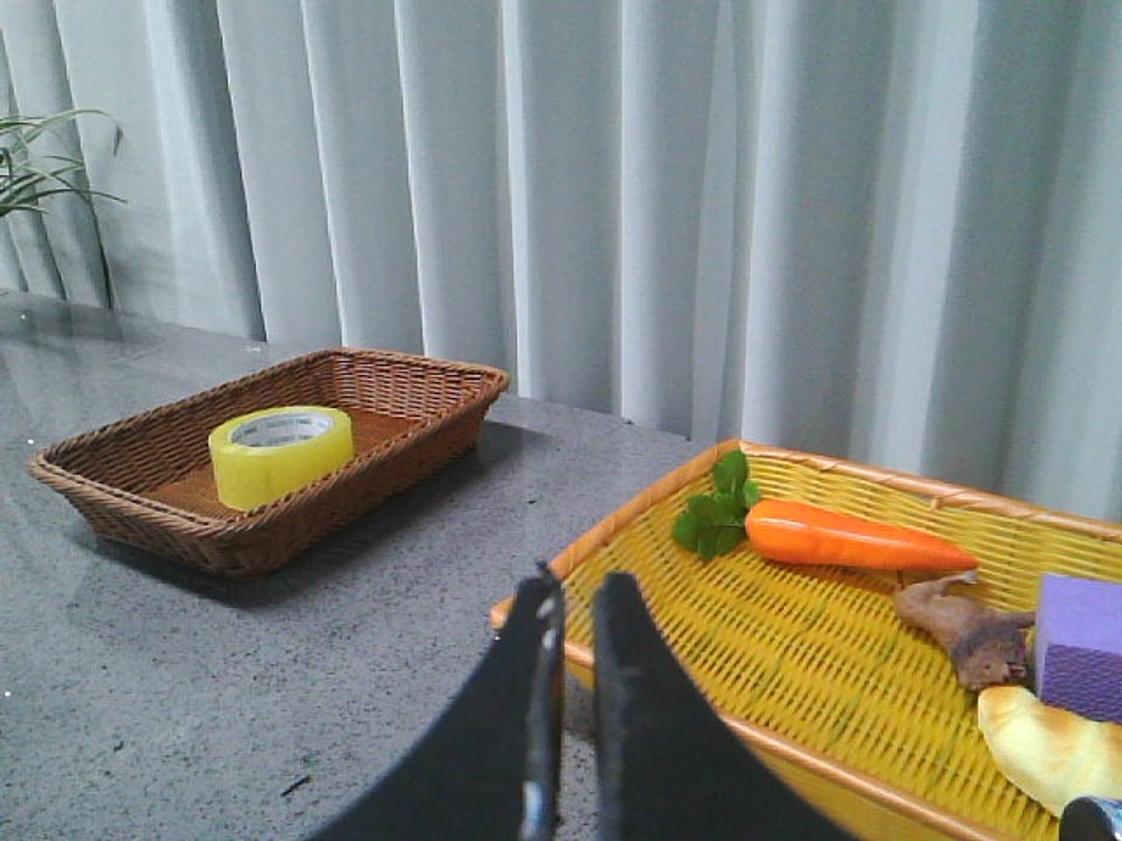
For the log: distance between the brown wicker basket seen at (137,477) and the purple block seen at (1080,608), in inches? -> My estimate is 26.5 inches.
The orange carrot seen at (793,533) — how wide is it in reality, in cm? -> About 3.2 centimeters, judging by the image.
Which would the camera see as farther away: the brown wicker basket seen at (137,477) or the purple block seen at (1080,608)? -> It's the brown wicker basket.
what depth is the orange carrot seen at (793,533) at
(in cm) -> Looks like 57.0 centimeters.
